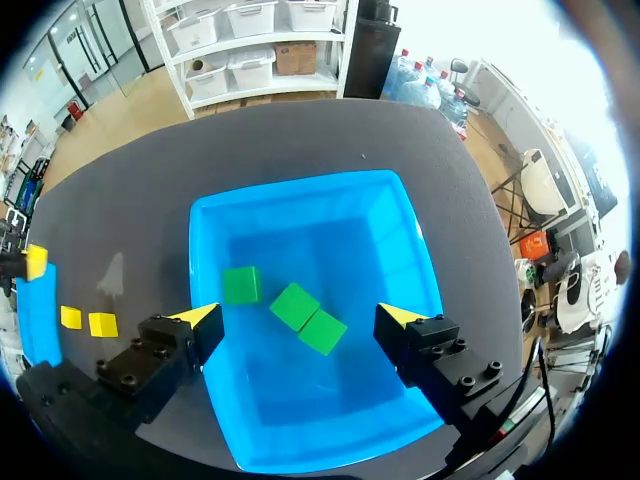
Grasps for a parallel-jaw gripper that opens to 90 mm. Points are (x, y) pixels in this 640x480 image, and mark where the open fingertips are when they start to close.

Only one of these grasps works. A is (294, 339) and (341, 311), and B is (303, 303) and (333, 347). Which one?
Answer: A

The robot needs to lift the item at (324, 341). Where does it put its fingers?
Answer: [[288, 338], [327, 296]]

